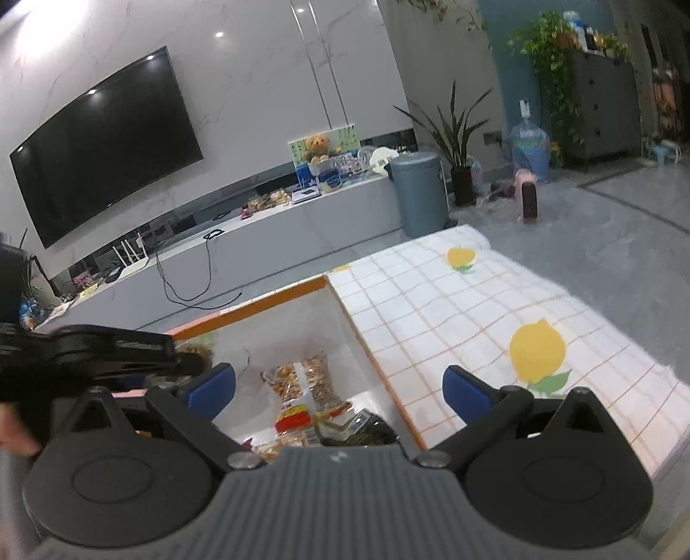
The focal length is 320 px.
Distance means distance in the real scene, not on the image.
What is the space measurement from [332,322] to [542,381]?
0.24m

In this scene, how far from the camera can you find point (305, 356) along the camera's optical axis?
39.2cm

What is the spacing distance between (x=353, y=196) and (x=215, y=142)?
773mm

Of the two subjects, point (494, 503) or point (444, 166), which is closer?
point (494, 503)

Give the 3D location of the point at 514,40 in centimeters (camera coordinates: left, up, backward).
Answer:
(-113.6, 162.6, -140.0)

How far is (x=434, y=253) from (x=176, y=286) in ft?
4.49

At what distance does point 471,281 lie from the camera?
45.1 centimetres

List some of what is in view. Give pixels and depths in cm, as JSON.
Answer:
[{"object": "dark wrapper", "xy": [366, 430], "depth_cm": 27.5}, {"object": "nut snack bag", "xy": [302, 387], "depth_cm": 31.7}]

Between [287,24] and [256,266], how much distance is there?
51.69 inches

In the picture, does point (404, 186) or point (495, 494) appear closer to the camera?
point (495, 494)

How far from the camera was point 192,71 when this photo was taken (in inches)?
48.70

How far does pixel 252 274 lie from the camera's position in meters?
1.57

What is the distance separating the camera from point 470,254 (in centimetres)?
50.9

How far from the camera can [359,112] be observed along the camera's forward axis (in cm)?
157.4

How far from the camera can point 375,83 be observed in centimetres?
151.1

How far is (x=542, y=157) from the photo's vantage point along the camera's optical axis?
1.64 meters

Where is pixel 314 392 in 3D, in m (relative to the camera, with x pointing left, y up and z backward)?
(0.026, -0.104, -0.315)

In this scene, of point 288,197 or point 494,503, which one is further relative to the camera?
point 288,197
